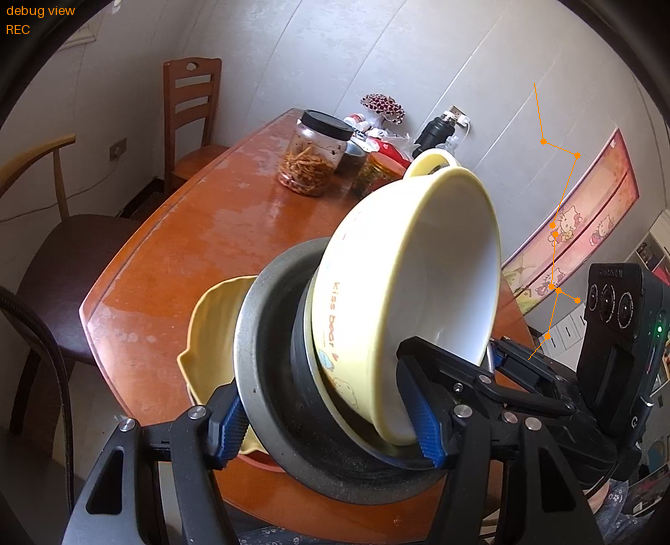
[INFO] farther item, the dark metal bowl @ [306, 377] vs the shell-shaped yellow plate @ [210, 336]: shell-shaped yellow plate
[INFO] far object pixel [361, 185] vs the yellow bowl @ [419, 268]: pixel [361, 185]
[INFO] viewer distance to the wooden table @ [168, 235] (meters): 0.255
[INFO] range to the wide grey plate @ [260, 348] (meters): 0.095
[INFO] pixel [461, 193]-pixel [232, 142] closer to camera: pixel [461, 193]
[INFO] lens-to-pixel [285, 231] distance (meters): 0.349
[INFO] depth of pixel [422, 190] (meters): 0.076
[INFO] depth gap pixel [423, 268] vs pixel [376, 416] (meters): 0.061
